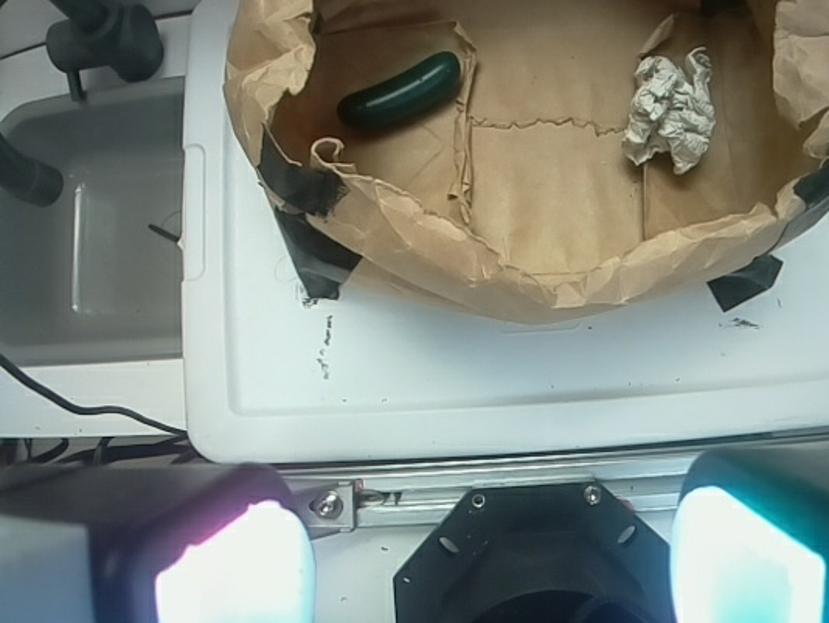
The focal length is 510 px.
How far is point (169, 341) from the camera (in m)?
0.301
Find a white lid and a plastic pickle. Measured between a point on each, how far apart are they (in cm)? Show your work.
White lid: pixel (544, 379), depth ≈ 28.6 cm
Plastic pickle: pixel (402, 92), depth ≈ 28.5 cm
Offset in the image plane ≈ 18.0 cm
Depth offset = 28.6 − 28.5 = 0.1 cm
Straight-line distance = √(offset in the image plane² + depth offset²) = √(18.0² + 0.1²) = 18.0 cm
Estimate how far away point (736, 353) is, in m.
0.285
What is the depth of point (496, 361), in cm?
28.8
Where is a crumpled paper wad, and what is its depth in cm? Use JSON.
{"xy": [669, 111], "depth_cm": 26.2}
